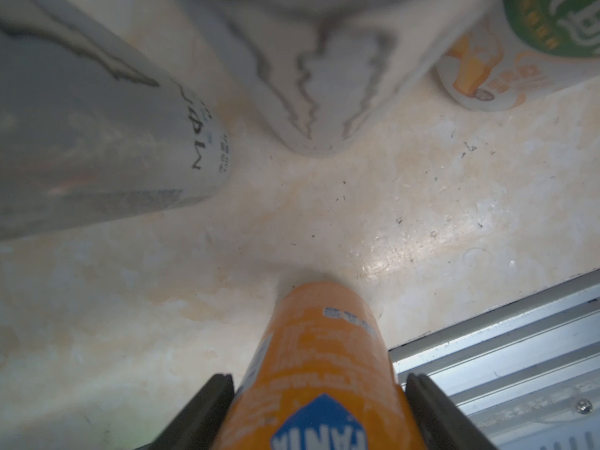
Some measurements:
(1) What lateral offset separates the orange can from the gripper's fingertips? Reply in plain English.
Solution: About 0.2 centimeters to the right, I think.
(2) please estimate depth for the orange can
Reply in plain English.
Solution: I'd say 6.5 centimeters.
